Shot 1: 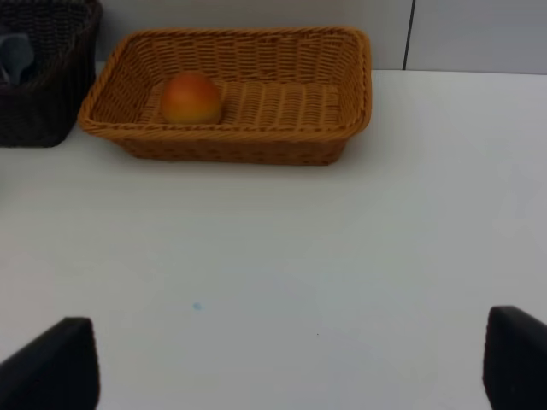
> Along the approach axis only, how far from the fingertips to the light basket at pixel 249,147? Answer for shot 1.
42.1 cm
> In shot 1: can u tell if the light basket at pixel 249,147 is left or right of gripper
Left
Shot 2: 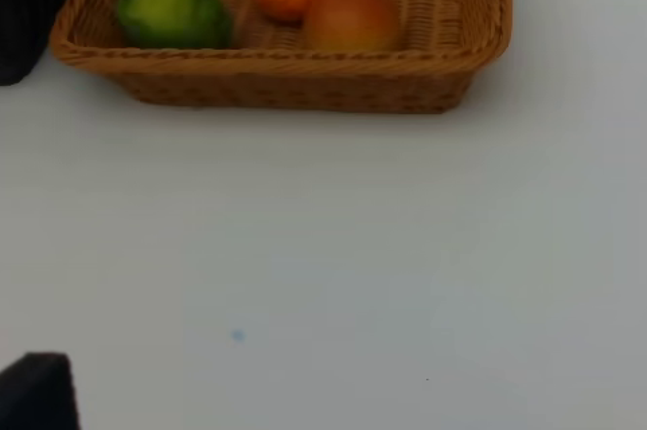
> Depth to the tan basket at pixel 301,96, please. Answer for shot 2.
55.2 cm
